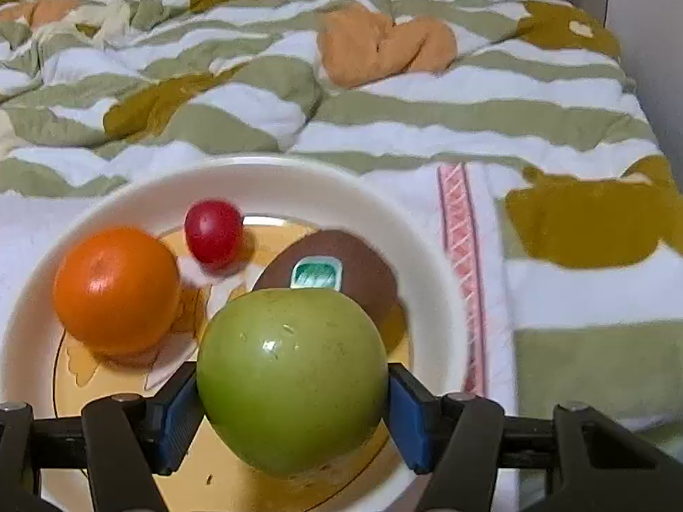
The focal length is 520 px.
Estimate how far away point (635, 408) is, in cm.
31.7
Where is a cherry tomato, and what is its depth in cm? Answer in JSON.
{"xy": [214, 222], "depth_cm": 24.7}
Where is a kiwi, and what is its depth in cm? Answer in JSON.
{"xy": [369, 278], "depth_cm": 19.8}
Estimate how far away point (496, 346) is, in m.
0.21
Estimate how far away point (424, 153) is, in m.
0.59
